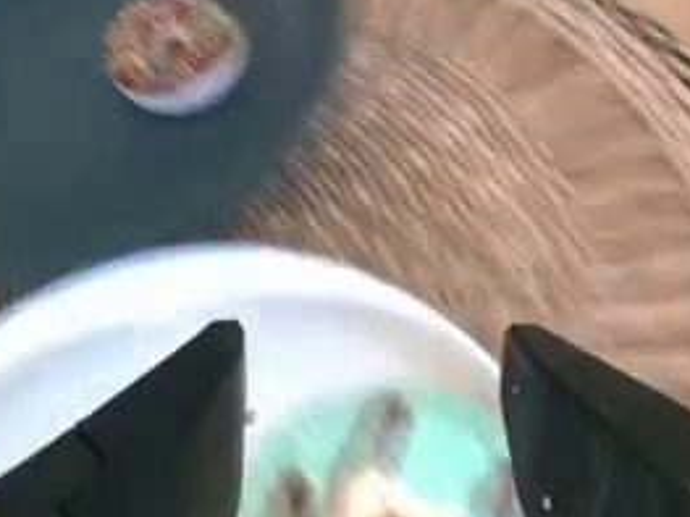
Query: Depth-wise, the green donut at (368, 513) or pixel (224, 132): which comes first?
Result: green donut at (368, 513)
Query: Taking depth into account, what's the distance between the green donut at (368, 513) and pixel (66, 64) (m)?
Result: 0.206
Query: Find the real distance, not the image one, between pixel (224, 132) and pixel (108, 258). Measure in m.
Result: 0.062
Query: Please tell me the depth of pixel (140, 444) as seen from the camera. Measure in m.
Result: 0.071
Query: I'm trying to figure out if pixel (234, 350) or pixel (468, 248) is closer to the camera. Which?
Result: pixel (234, 350)
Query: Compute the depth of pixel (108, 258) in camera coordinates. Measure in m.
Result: 0.251
